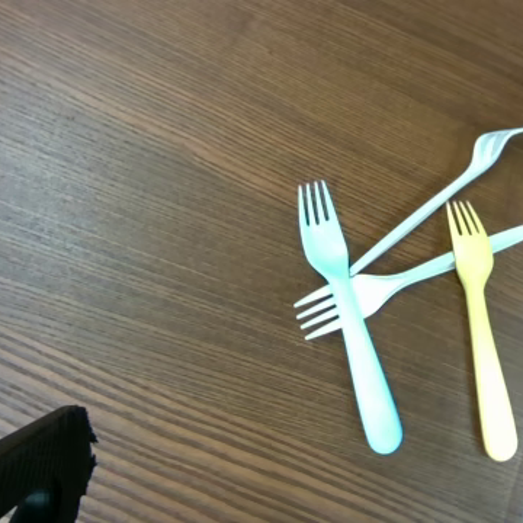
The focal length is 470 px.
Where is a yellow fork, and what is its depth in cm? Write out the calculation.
Location: (468, 233)
Edge pixels: (464, 203), (505, 459)
Span in pixels = √((505 − 464)² + (459 − 203)²) = 259 px
True span ≈ 15.7 cm
Distance = focal length × true span / span in pixels = 470 × 15.7 / 259 = 28.5 cm
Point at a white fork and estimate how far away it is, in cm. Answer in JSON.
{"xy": [374, 288], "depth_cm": 27.3}
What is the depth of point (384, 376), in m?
0.269
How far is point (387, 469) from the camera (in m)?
0.268
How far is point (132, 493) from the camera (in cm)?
23.8
